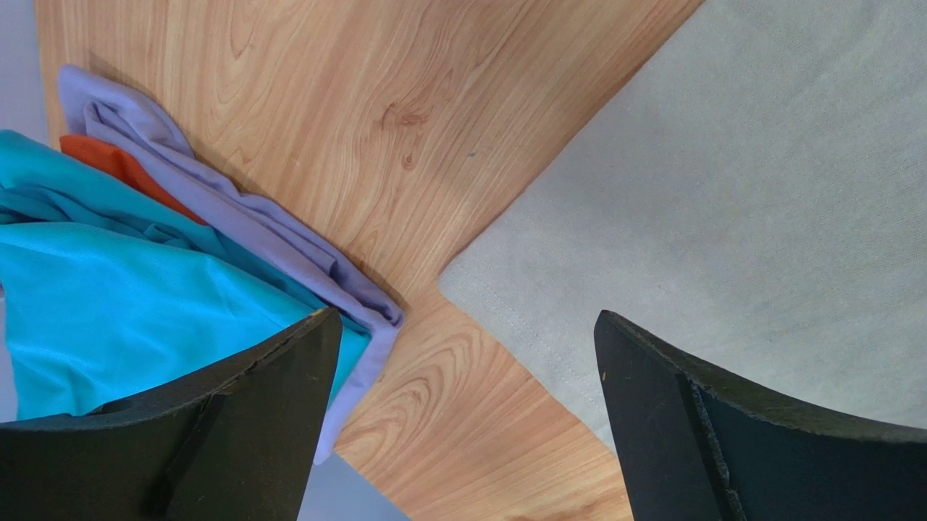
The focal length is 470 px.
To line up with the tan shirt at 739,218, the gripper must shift right.
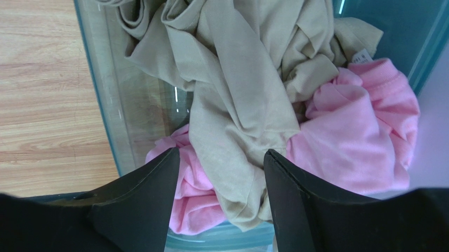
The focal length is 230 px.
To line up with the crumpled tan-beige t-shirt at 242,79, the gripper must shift right.
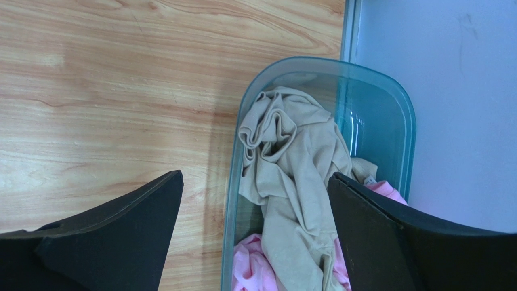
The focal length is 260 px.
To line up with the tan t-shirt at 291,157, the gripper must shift right.
